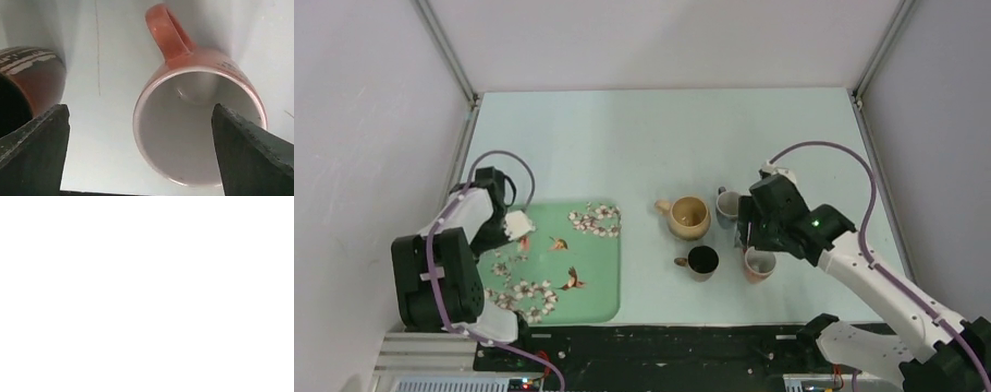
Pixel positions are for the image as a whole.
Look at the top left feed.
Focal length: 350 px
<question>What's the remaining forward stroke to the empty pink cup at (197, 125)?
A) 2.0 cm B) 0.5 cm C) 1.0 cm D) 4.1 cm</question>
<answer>D)</answer>
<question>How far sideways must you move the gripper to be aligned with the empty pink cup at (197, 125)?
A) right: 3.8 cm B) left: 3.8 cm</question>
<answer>A)</answer>
